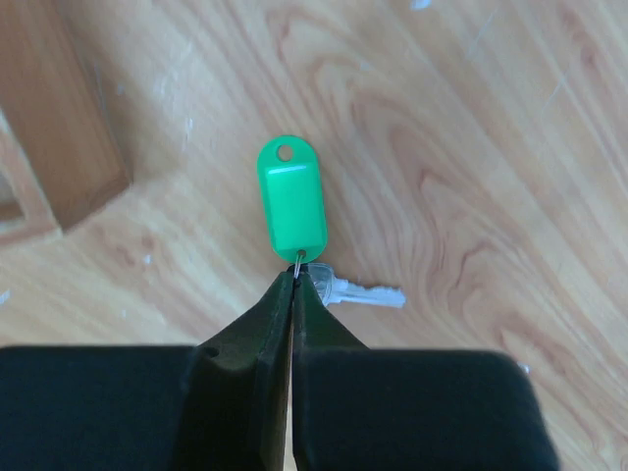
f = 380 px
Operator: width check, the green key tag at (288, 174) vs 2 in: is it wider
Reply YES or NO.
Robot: NO
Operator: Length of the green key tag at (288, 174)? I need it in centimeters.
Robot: 4.9 cm
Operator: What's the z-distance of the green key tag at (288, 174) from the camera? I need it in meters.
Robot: 0.137 m
